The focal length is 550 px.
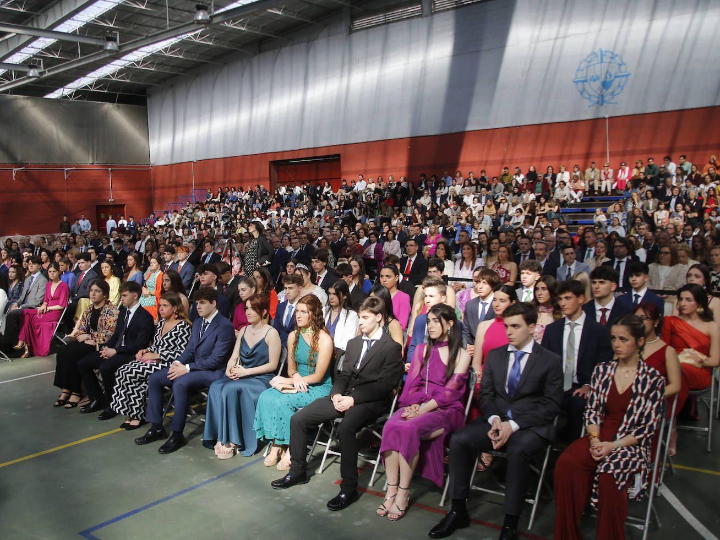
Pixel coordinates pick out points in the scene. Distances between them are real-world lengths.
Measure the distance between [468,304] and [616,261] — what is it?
3.30 m

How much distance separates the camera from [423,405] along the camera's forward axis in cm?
382

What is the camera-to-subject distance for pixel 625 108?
14670 mm

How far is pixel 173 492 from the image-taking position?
4015 mm

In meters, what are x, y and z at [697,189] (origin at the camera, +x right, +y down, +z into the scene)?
(7.71, -1.83, 12.45)

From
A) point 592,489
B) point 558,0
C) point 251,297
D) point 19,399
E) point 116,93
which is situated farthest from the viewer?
point 116,93

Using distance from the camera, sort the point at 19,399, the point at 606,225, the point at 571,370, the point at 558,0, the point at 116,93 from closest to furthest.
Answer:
the point at 571,370 → the point at 19,399 → the point at 606,225 → the point at 558,0 → the point at 116,93

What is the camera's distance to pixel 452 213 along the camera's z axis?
15.2m

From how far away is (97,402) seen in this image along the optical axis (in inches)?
231

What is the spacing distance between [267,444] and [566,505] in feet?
8.86

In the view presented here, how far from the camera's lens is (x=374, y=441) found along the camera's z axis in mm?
4749

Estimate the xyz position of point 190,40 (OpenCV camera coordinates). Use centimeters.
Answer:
(-656, -887, 2124)

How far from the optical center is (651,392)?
10.4 feet

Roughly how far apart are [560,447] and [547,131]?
13814mm

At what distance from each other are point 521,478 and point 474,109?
15506mm

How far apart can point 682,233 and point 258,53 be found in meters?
18.7

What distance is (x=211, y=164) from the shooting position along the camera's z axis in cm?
2595

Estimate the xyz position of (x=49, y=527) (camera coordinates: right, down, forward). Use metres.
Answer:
(-2.04, 1.69, 3.62)

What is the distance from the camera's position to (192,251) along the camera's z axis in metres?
10.8

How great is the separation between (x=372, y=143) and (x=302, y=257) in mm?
10277

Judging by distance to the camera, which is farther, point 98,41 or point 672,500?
point 98,41

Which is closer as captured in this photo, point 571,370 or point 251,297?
point 571,370

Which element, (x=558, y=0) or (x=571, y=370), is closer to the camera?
(x=571, y=370)
